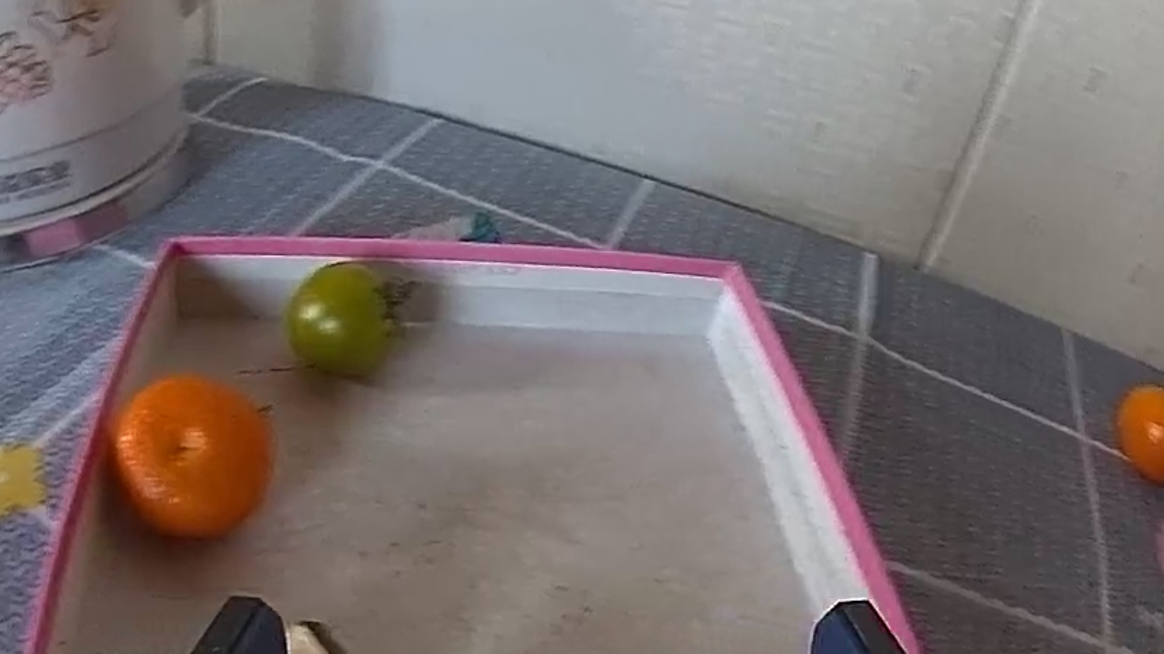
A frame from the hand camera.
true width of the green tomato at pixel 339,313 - 3.1 centimetres
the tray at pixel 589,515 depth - 23.1 centimetres
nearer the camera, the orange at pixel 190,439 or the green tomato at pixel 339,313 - The orange
